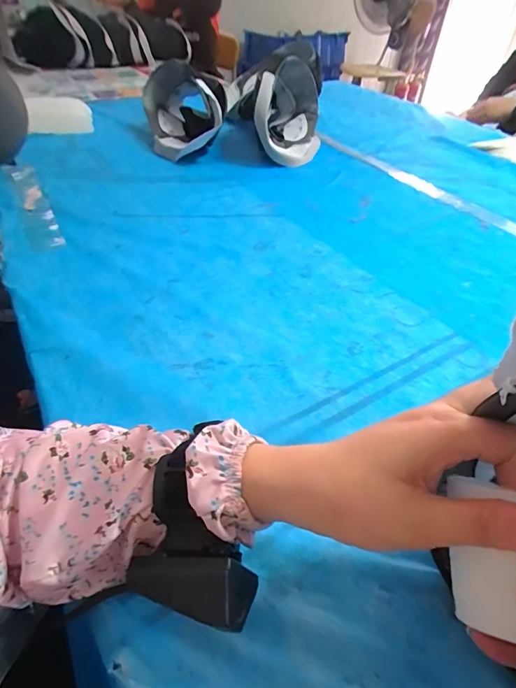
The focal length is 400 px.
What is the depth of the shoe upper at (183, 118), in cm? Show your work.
Endpoints: (176, 59), (176, 162)
True size ≈ 22.7 cm
Size in the image = 162 - 59 = 103 px
Depth = focal length * true size / size in the image = 400 * 22.7 / 103 = 88.2 cm
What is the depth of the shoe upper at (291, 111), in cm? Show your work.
Endpoints: (287, 56), (290, 167)
True size ≈ 24.1 cm
Size in the image = sqrt((290 - 287)^2 + (167 - 56)^2) = 111 px
Depth = focal length * true size / size in the image = 400 * 24.1 / 111 = 86.8 cm
